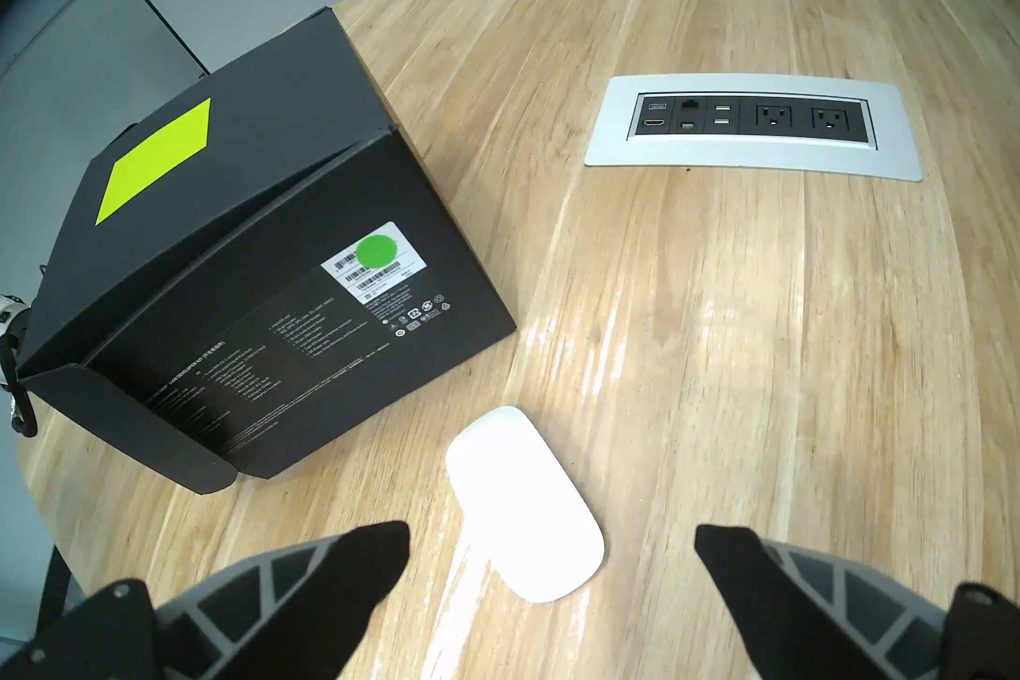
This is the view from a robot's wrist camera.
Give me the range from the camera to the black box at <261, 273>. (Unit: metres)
The black box at <261, 273> sits 0.18 metres from the camera.

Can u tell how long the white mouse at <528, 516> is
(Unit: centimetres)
Judging from the image, the white mouse at <528, 516> is about 11 centimetres long.

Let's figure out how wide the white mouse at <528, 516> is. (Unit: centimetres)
The estimated width of the white mouse at <528, 516> is 7 centimetres.

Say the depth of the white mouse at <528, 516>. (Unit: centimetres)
The range from the camera to the white mouse at <528, 516> is 25 centimetres.

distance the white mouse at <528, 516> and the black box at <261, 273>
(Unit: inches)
The distance separating the white mouse at <528, 516> and the black box at <261, 273> is roughly 7 inches.

